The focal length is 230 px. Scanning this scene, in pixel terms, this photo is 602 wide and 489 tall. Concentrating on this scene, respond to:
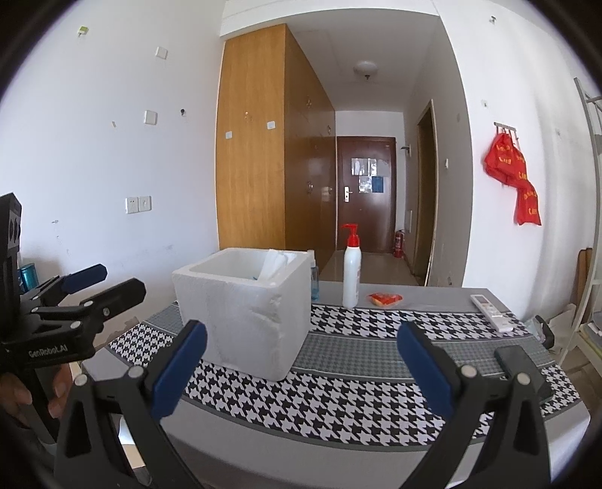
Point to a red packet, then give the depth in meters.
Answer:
[386, 299], 0.520 meters

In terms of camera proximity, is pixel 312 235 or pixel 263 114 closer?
pixel 263 114

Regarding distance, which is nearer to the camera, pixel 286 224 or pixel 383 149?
pixel 286 224

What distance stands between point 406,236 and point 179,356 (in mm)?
3752

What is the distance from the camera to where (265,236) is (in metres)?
1.667

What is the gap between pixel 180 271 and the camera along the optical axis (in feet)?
1.030

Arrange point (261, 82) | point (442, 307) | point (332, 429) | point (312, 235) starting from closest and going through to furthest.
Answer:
1. point (332, 429)
2. point (442, 307)
3. point (261, 82)
4. point (312, 235)

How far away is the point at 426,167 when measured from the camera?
2.332 meters

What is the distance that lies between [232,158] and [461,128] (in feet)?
5.516

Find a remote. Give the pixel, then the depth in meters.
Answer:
(491, 312), 0.399 meters

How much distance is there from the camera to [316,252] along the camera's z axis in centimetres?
265.0

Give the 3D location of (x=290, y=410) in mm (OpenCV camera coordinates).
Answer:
(-14, 203, 253)

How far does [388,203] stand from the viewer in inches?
143.41

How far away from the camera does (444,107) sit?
1317mm

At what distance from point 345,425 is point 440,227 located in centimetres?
199.3

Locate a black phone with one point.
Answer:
[518, 357]

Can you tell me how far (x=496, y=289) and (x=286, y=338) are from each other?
5.307 feet

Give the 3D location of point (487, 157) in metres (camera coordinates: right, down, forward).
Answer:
(1.104, -0.584, 0.937)

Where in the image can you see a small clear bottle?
(314, 282)

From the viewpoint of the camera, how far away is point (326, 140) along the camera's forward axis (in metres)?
2.814

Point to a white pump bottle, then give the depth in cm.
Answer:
(352, 277), 51.0 cm

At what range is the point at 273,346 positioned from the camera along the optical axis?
0.286 metres
